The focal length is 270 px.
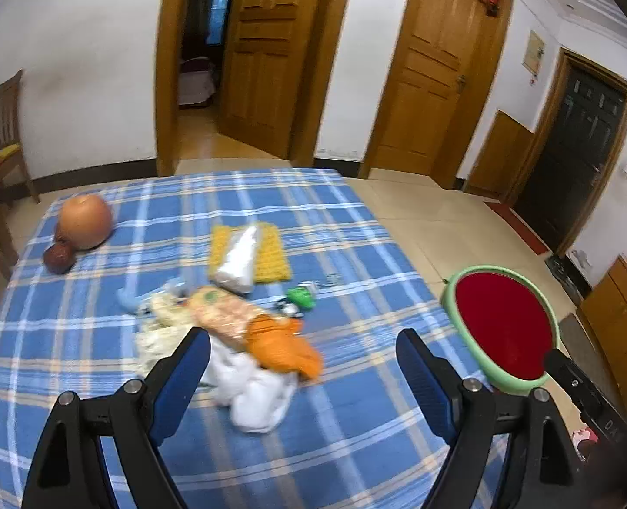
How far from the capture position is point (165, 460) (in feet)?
0.41

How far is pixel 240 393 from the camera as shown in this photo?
0.503 feet

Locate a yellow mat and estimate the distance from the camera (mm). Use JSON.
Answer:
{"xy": [272, 253], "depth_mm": 288}

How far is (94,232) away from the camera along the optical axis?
0.772 ft

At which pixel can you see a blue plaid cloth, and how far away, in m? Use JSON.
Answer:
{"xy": [352, 240], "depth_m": 0.350}

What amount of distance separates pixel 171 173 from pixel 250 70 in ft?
3.18

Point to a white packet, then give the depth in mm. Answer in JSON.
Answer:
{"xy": [239, 257], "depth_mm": 243}

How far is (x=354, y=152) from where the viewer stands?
1.70 meters

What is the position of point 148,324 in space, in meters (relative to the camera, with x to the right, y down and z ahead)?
(-0.122, 0.051, 0.167)

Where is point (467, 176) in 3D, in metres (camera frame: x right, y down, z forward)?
(1.437, -0.730, 2.118)

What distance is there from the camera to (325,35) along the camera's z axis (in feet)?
3.58

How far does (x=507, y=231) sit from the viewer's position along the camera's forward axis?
1862 millimetres

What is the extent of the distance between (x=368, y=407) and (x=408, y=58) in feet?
6.74

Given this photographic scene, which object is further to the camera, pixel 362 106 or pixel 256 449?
pixel 362 106

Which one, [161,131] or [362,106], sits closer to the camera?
[161,131]

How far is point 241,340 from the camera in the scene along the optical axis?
202mm

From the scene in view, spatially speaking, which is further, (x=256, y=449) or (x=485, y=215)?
(x=485, y=215)

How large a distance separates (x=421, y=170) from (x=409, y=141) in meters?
0.35

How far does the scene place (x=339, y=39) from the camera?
112.3 centimetres

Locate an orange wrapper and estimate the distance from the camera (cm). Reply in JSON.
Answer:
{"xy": [283, 349], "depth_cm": 16.8}

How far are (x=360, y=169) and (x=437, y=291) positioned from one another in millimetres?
1034

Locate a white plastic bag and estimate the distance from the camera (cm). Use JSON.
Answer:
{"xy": [257, 392], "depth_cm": 15.5}

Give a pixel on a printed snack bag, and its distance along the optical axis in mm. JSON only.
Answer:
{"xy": [222, 314], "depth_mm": 211}
